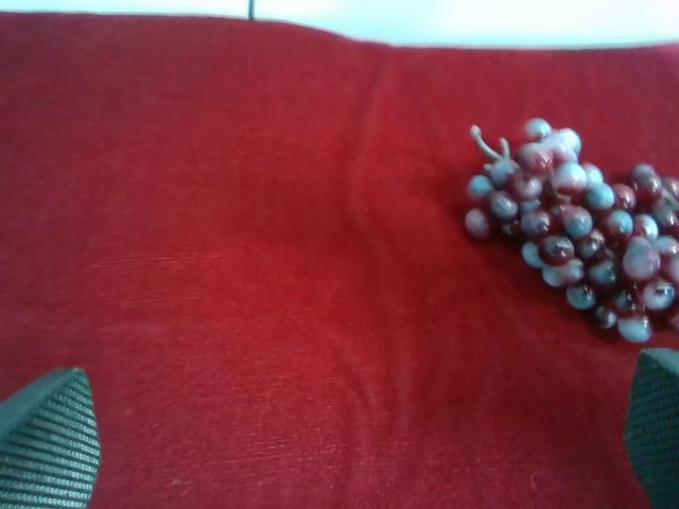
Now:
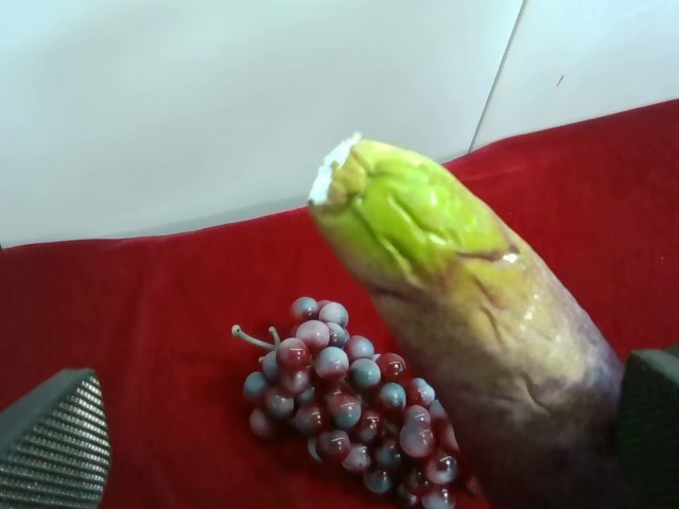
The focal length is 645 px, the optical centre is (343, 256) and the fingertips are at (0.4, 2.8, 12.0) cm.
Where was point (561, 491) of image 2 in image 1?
out of view
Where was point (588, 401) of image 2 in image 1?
out of view
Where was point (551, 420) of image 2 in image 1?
out of view
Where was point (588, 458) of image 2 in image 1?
out of view
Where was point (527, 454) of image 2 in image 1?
out of view
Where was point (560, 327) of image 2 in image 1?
out of view
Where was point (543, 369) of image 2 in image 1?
out of view
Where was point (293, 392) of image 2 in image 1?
[524, 197]
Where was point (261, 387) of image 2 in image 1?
[487, 189]
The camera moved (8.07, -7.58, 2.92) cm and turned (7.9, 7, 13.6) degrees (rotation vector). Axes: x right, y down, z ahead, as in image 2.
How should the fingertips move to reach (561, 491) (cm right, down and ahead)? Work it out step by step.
Same point in image 1: out of view, so can't triangulate
Depth ≈ 12.0 cm
Right of the camera = (x - centre x) × depth / focal length = (561 - 343) × 12.0 / 645 = 4.1 cm
Down from the camera = (y - centre y) × depth / focal length = (491 - 256) × 12.0 / 645 = 4.4 cm
From the fingertips = (right, down, depth) - fingertips = (4.1, 4.4, 12.0) - (0.4, 2.8, 12.0) = (3.7, 1.6, 0.0) cm
Between the fingers? maybe
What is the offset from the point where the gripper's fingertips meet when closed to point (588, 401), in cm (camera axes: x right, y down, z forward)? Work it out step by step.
Same point in image 1: out of view, so can't triangulate
Depth ≈ 11.9 cm
Right of the camera = (x - centre x) × depth / focal length = (588 - 343) × 11.9 / 645 = 4.5 cm
Down from the camera = (y - centre y) × depth / focal length = (401 - 256) × 11.9 / 645 = 2.7 cm
From the fingertips = (right, down, depth) - fingertips = (4.5, 2.7, 11.9) - (0.4, 2.8, 12.0) = (4.1, -0.1, -0.1) cm
Between the fingers? maybe
